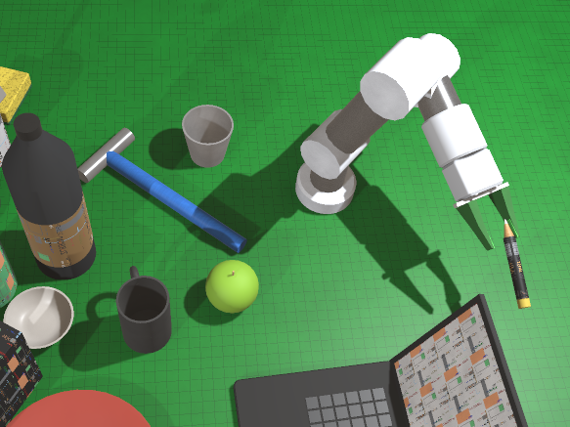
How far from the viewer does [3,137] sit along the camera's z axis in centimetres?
118.2

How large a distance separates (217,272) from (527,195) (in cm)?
55.6

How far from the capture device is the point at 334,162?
3.645ft

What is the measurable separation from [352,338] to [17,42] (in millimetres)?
795

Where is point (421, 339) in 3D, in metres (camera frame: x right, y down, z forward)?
(0.185, 0.170, 1.032)

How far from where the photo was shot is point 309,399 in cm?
104.9

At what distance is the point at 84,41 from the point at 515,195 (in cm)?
80.7

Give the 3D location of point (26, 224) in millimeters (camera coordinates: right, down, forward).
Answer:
(-340, 14, 1006)

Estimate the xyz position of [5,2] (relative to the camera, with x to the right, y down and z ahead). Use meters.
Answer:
(-0.518, -0.391, 1.415)

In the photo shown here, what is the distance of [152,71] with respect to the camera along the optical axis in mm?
1358

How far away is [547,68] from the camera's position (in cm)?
145.4

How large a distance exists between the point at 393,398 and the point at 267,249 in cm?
29.5

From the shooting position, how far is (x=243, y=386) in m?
1.05

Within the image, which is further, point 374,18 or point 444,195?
point 374,18

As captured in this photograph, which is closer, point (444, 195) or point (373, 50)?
point (444, 195)

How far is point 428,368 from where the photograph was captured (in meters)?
1.01

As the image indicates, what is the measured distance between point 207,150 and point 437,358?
47.8 centimetres

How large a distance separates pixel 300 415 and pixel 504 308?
0.36 metres

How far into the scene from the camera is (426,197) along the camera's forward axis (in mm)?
1266

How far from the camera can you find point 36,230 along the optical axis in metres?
1.01
